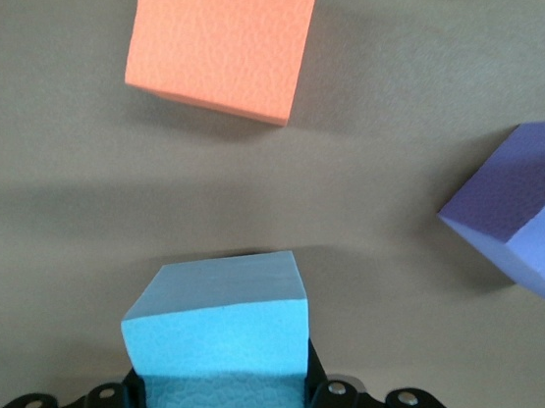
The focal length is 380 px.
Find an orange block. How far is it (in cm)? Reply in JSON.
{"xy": [218, 42], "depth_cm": 12.8}
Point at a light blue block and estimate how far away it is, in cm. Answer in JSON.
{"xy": [216, 331], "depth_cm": 11.9}
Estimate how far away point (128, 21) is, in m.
0.188
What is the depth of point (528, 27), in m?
0.178
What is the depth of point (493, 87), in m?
0.183
